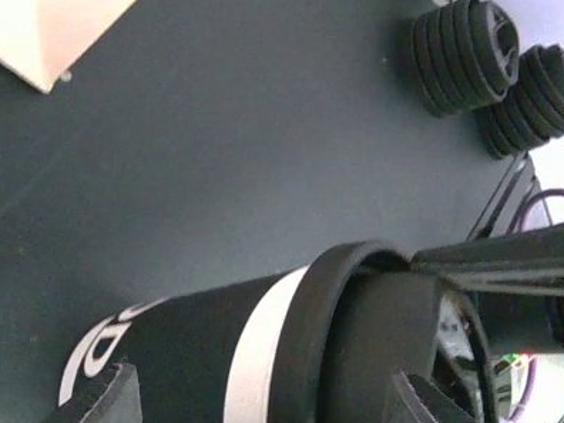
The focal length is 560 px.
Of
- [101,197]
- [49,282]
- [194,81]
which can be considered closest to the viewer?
[49,282]

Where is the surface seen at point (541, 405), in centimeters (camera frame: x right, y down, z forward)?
(25.1, 18.8, 54.8)

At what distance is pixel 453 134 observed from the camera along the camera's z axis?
1.671ft

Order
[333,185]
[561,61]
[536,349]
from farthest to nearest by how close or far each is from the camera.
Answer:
[561,61], [536,349], [333,185]

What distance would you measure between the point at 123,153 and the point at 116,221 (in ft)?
0.095

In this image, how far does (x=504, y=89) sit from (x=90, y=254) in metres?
0.371

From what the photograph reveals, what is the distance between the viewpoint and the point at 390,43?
443mm

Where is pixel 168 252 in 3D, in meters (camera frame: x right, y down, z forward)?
(-0.048, 0.017, 0.235)

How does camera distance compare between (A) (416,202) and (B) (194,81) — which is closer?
(B) (194,81)

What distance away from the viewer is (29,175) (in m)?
0.192

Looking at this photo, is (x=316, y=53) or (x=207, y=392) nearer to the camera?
(x=207, y=392)

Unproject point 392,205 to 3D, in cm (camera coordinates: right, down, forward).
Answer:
(7.7, -0.4, 39.6)

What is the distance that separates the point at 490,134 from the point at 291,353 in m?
0.507

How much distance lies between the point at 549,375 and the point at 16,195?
0.559m

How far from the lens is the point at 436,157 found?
0.471 metres

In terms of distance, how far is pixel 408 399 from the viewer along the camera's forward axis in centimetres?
8.2

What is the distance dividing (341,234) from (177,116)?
132 millimetres

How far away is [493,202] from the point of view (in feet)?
1.821

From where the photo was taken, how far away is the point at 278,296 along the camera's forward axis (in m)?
0.128

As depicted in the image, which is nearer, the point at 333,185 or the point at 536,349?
the point at 333,185

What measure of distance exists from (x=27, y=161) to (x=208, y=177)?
0.088m

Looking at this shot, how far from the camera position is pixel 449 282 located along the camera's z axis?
13.5 centimetres

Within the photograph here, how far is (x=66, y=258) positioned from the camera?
0.198 meters
